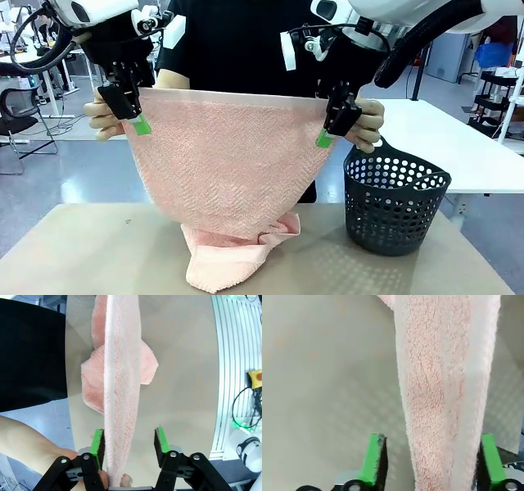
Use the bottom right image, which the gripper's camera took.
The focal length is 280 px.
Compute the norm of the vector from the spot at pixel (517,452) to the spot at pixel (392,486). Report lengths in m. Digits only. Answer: 0.305
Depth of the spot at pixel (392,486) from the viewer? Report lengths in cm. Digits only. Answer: 56.0
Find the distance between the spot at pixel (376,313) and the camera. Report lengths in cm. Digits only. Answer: 48.5
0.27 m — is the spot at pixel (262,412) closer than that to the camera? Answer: No
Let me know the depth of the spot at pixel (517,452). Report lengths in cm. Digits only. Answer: 61.4
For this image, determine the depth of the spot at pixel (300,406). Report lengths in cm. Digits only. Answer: 49.2
